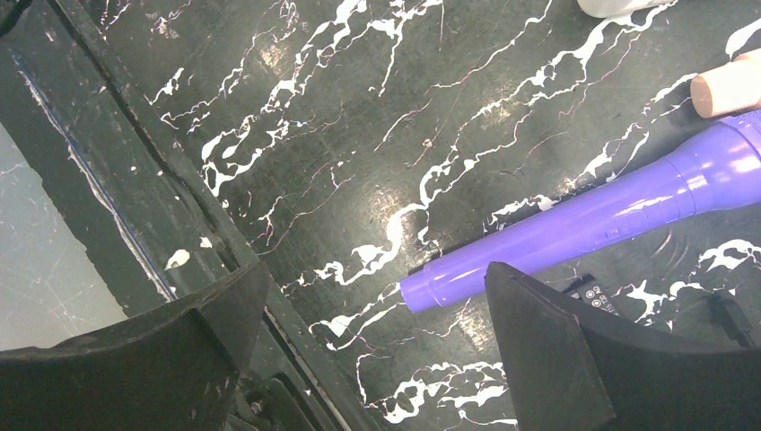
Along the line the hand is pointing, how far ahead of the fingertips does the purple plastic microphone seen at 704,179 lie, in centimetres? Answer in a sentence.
To be level with the purple plastic microphone seen at 704,179, the gripper must still advance 6.0 cm.
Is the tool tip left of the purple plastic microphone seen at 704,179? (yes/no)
Yes
